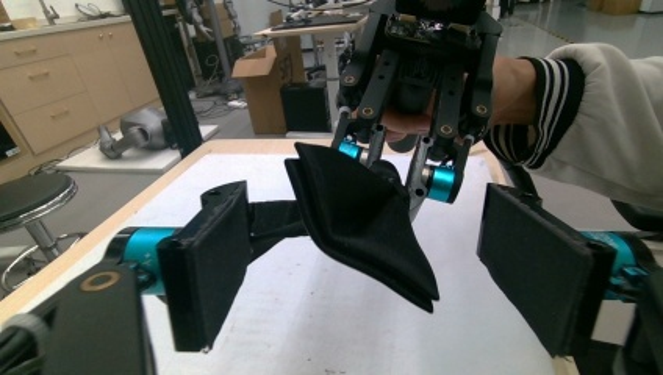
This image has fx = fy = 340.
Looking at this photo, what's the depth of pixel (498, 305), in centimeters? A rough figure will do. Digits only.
30

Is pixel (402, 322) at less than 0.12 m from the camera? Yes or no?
No

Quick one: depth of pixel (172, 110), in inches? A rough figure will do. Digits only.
53

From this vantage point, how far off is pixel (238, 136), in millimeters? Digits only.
2517

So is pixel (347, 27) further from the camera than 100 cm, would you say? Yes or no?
Yes

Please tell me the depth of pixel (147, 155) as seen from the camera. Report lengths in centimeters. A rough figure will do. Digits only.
223

